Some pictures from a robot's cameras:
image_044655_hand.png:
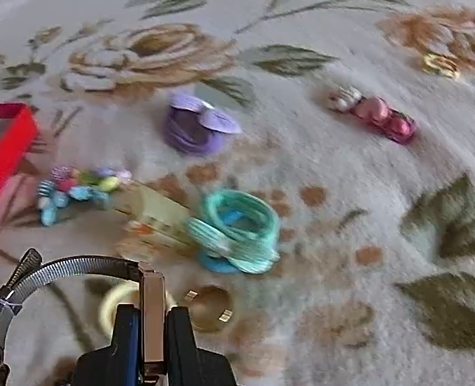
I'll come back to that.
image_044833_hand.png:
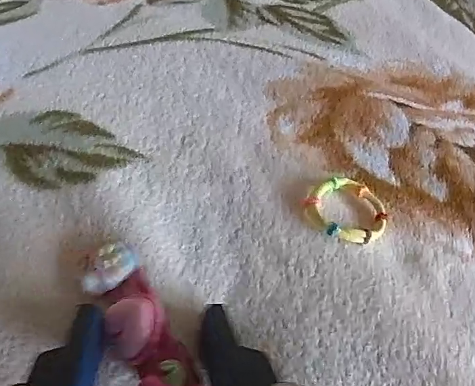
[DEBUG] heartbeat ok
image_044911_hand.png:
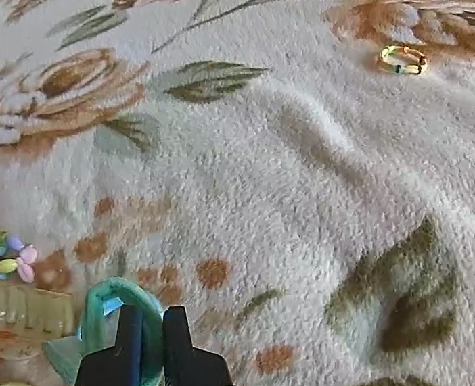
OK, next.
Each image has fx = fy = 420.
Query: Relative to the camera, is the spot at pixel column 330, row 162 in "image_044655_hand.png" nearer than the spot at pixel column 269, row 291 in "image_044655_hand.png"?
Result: no
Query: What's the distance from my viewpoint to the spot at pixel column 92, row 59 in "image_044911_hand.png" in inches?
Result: 11.7
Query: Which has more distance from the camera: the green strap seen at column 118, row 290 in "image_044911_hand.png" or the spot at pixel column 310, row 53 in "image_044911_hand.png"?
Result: spot at pixel column 310, row 53 in "image_044911_hand.png"
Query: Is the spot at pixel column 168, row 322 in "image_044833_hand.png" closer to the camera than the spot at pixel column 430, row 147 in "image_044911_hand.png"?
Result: yes
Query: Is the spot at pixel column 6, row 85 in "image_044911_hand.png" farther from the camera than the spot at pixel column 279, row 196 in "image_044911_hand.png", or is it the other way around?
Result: spot at pixel column 6, row 85 in "image_044911_hand.png"
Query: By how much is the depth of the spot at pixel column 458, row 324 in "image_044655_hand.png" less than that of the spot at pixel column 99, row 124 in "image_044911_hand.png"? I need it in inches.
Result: 3.2
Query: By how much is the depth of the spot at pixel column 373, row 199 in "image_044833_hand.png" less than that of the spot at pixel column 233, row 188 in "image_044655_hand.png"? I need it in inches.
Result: 3.0
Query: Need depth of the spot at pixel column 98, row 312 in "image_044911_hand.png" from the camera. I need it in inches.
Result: 5.2
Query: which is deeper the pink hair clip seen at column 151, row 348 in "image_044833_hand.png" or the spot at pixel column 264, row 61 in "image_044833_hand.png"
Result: spot at pixel column 264, row 61 in "image_044833_hand.png"
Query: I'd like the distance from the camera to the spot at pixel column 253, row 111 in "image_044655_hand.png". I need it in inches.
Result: 10.6
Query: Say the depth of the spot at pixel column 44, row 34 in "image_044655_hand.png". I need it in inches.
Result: 15.3
